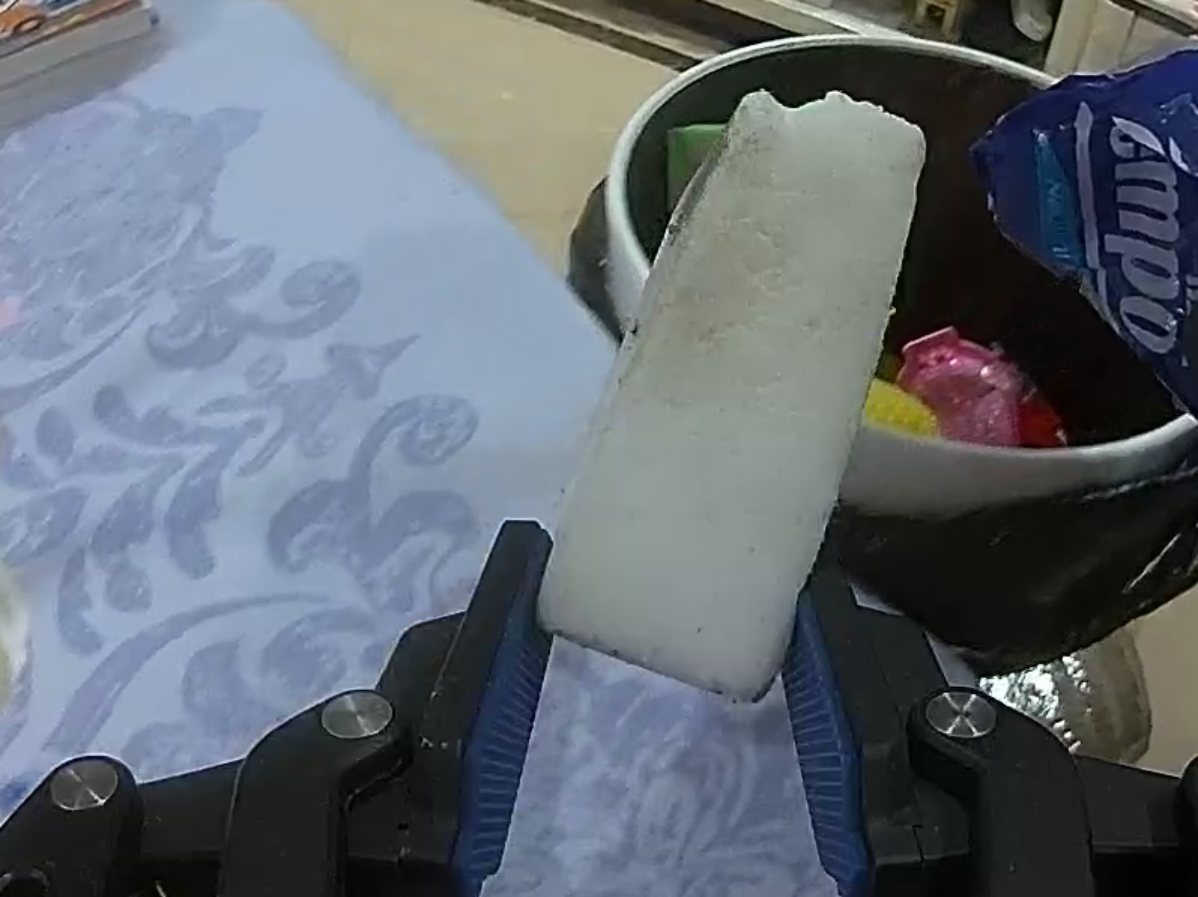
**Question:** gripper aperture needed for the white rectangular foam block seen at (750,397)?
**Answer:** 2.9cm

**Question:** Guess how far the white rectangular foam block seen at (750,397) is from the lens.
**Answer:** 10.3cm

